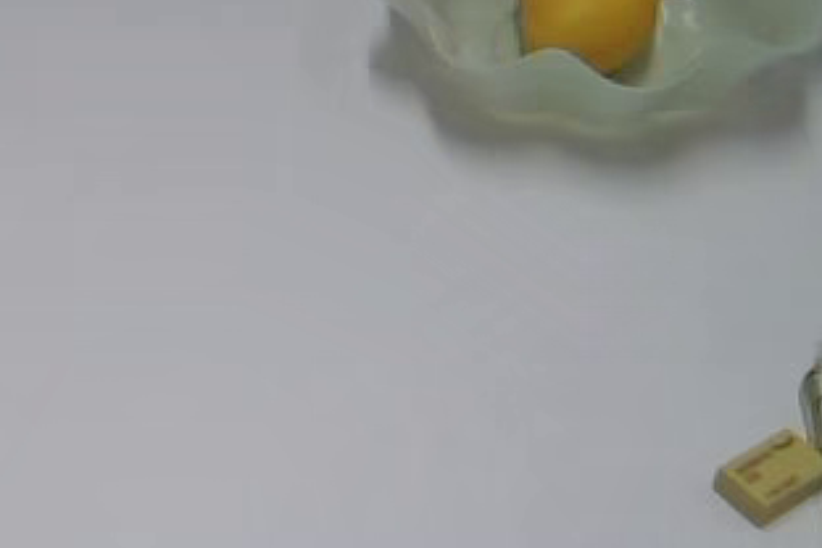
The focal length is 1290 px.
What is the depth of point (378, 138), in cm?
57.8
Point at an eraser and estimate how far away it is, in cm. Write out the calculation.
Position in the image: (783, 470)
Endpoints: (731, 504), (815, 448)
Apparent span = sqrt((815 - 731)^2 + (504 - 448)^2) = 101 px
Real span: about 3.5 cm
Distance = focal length * real span / apparent span = 1290 * 3.5 / 101 = 44.7 cm
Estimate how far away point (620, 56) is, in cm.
57.4
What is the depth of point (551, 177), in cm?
55.4
